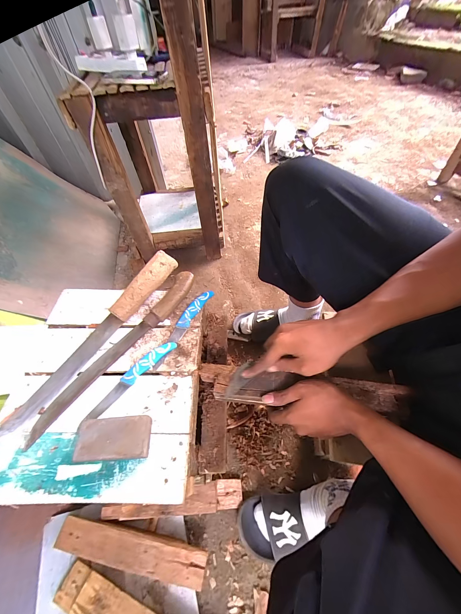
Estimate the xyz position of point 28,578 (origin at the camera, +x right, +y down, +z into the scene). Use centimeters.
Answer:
(-38.4, 51.7, 44.0)

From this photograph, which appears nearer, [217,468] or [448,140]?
[217,468]

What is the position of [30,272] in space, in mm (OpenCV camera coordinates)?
(-623, -105, 724)

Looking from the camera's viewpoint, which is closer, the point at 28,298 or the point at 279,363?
the point at 279,363

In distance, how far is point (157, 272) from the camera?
1.463ft

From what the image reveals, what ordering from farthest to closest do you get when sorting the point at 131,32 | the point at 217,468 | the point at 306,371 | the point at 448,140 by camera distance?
the point at 448,140 → the point at 131,32 → the point at 217,468 → the point at 306,371

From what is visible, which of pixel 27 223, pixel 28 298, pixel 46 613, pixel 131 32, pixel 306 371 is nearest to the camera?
pixel 306 371

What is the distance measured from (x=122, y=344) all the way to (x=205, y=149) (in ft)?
1.982

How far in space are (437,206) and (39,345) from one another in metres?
1.797

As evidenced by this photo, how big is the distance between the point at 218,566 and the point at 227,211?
132.6cm

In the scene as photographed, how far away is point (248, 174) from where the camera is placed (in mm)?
1599

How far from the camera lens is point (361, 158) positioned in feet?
5.753

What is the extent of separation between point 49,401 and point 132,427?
156 millimetres

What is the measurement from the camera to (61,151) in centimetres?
101.9

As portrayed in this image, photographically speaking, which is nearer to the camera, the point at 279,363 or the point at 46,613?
the point at 279,363

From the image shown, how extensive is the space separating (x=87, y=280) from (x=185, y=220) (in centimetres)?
45.2

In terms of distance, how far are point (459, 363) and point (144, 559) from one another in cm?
64.3

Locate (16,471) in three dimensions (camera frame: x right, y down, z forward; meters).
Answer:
(-0.281, 0.216, 0.303)

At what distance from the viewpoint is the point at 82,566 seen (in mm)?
468

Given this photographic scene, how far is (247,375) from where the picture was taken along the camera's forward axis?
377 millimetres

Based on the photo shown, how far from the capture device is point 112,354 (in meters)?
0.384

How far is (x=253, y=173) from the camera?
1.610 m

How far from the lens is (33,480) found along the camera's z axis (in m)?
0.297
